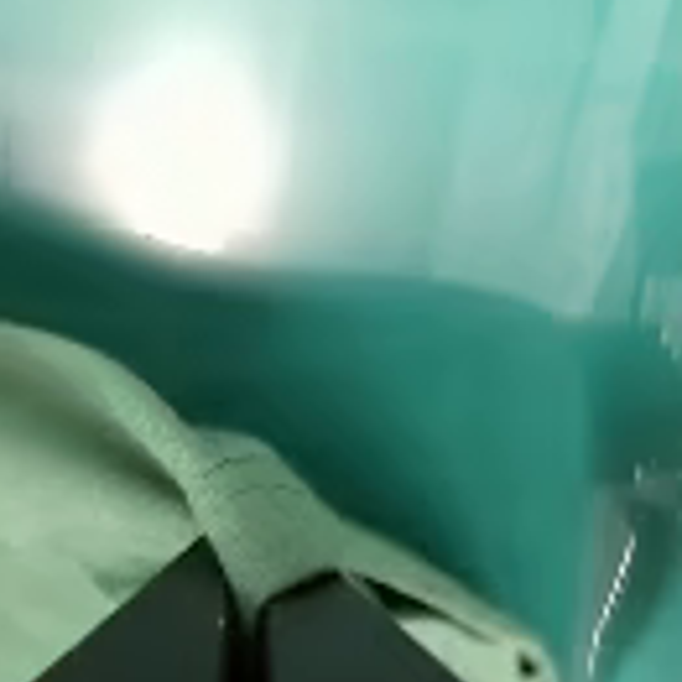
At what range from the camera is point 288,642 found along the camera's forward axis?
0.125 meters

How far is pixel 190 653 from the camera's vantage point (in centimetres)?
12.1

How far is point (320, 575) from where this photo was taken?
0.473 ft

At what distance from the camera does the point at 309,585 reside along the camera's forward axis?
14.0cm

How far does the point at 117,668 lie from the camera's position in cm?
11.6

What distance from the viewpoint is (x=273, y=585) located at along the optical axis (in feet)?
0.461

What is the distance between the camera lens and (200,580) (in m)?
0.141
